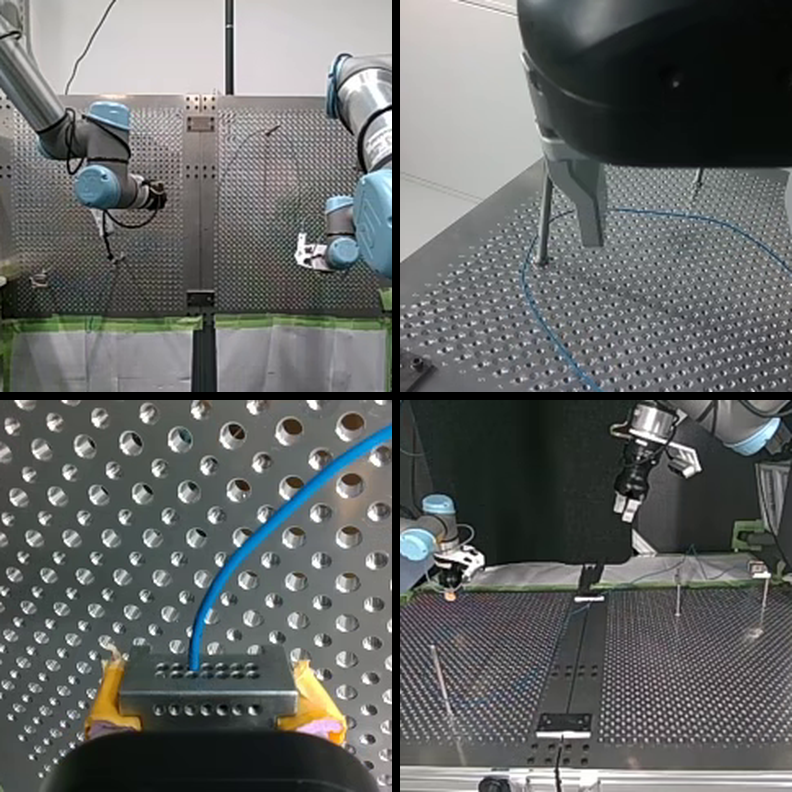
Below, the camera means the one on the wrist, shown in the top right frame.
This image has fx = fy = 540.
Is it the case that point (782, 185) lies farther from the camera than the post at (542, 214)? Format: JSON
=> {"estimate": true}
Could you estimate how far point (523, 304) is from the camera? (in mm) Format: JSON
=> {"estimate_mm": 609}
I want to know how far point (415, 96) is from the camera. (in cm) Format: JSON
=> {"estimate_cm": 189.3}
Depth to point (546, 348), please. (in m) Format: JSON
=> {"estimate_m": 0.557}
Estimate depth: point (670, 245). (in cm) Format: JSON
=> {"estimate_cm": 73.6}
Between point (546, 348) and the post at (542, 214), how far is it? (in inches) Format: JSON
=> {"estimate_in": 6.2}
